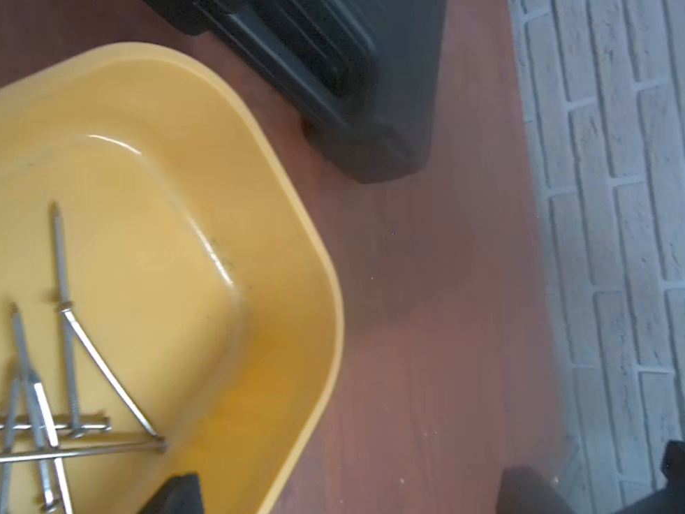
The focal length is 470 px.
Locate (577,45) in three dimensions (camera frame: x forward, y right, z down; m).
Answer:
(0.683, 0.358, -0.301)

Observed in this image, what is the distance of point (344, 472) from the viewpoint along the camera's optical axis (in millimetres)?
323

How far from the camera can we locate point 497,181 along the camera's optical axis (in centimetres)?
55.6

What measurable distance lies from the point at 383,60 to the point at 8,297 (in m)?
0.220

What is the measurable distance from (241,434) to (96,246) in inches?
3.90

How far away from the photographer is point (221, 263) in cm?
25.3

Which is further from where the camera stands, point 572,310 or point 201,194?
point 572,310

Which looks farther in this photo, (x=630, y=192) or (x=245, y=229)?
(x=630, y=192)

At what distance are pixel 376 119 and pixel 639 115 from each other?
553 mm

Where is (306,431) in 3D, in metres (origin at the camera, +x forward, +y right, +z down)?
(0.201, -0.015, 0.067)

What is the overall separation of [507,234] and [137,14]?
1.518 ft

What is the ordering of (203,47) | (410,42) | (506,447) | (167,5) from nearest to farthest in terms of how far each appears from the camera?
(167,5) → (203,47) → (410,42) → (506,447)

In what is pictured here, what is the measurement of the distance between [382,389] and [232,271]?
0.161 meters

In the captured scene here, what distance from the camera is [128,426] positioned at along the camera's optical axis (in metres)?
0.214

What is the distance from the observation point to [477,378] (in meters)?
0.477

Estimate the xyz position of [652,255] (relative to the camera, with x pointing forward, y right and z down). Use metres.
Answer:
(0.660, 0.444, -0.003)

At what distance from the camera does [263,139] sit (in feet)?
0.702

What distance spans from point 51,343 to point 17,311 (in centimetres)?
1.7

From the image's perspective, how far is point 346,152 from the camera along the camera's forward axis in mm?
315

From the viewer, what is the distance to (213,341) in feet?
0.808

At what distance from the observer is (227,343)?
0.252 m

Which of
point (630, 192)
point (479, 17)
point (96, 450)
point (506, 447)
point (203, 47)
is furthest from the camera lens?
point (630, 192)

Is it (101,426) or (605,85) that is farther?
(605,85)
